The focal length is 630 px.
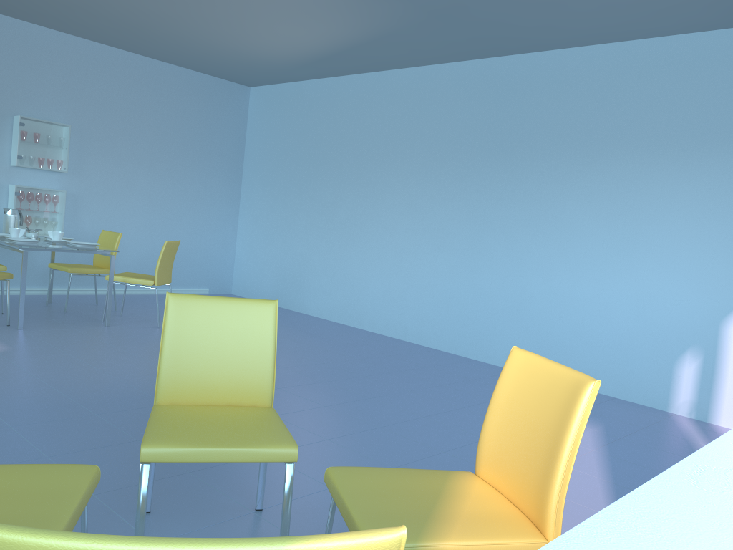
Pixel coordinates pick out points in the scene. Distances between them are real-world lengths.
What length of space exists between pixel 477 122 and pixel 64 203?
3.93m

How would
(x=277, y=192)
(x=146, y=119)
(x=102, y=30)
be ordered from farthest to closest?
(x=277, y=192)
(x=146, y=119)
(x=102, y=30)

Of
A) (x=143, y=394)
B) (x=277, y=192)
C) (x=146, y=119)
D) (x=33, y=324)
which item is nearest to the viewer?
(x=143, y=394)

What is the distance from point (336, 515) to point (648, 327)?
2875mm

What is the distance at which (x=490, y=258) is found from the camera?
200 inches

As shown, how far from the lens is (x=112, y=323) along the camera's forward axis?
199 inches

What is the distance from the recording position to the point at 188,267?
7293 millimetres

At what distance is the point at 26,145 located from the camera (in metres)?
5.74

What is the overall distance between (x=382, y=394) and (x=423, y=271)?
79.7 inches

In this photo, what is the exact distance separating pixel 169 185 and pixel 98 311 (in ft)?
6.45

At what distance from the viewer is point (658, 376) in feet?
13.5

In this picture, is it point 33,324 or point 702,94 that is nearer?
point 702,94

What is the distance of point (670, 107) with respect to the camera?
430 cm

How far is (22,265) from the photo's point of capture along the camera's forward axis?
4.43m

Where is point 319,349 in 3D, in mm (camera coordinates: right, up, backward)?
(-363, -574, -4914)

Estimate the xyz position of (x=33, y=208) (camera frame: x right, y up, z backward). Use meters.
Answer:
(-3.07, 0.62, -5.85)

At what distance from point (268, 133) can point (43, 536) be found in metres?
7.13

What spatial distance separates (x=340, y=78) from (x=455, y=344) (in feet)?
10.1

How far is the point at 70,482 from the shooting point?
1289 millimetres

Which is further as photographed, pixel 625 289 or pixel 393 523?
pixel 625 289

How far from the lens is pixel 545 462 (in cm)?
134

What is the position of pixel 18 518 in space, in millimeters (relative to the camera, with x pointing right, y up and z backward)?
(-617, -432, -1128)

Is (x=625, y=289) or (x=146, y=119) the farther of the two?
(x=146, y=119)
